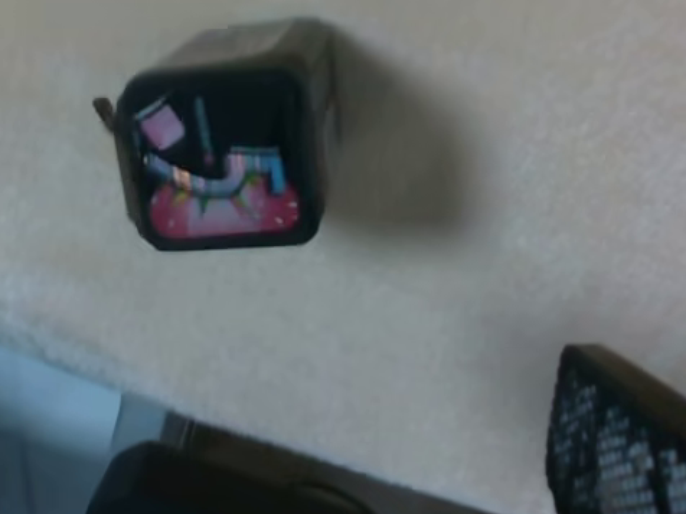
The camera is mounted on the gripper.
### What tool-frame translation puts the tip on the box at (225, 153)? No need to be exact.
0cm to the left, 1cm up, 8cm forward.

